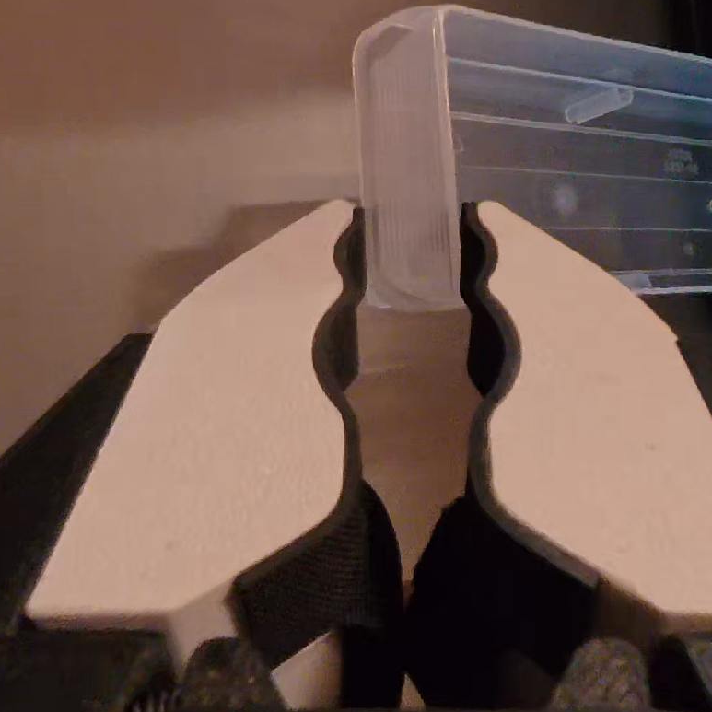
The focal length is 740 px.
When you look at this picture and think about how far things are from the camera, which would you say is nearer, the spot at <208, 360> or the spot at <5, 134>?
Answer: The spot at <208, 360> is nearer the lens.
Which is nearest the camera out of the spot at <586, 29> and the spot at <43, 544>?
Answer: The spot at <43, 544> is nearer.
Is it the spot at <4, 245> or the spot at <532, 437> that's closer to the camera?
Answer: I'd say the spot at <532, 437>.
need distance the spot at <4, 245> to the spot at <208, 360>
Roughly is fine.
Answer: Roughly 11 centimetres in a straight line.
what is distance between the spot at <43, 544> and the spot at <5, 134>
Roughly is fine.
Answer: About 14 centimetres apart.
